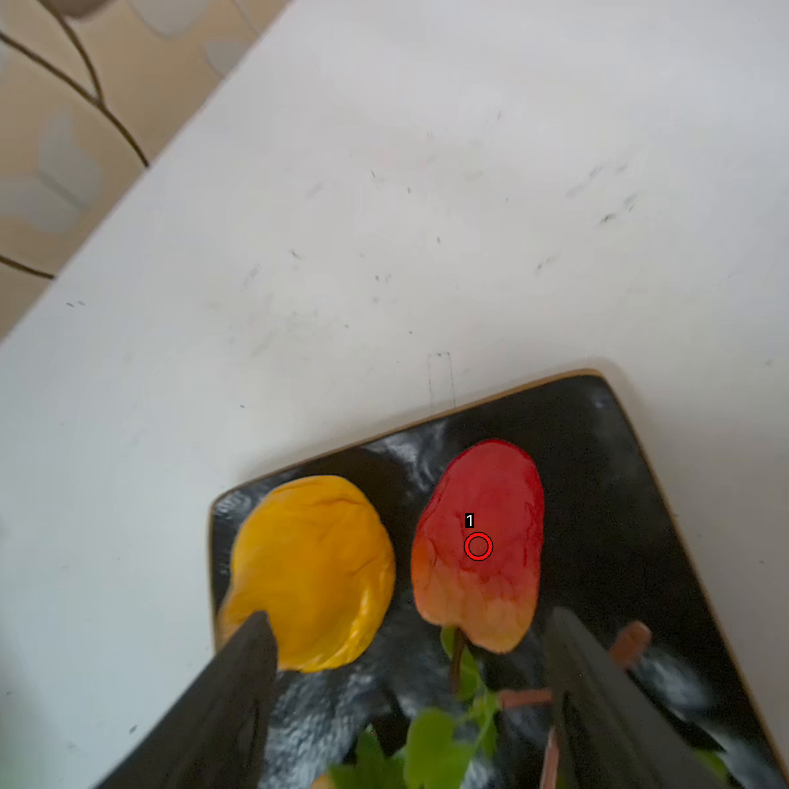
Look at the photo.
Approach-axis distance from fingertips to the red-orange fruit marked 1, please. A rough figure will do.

approximately 51mm

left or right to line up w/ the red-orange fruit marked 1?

right

